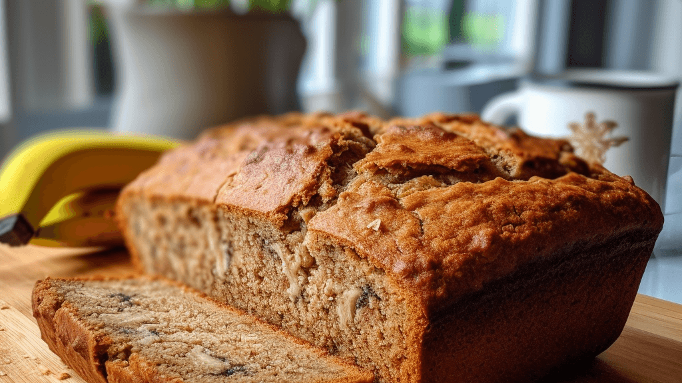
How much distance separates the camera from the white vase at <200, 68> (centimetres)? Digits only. 73.5
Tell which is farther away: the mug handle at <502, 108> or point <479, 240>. mug handle at <502, 108>
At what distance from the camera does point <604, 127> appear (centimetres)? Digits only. 53.1
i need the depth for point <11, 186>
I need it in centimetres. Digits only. 53.7
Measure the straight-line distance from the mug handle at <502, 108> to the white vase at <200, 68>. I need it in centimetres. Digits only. 25.7
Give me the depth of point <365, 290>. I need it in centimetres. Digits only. 39.7
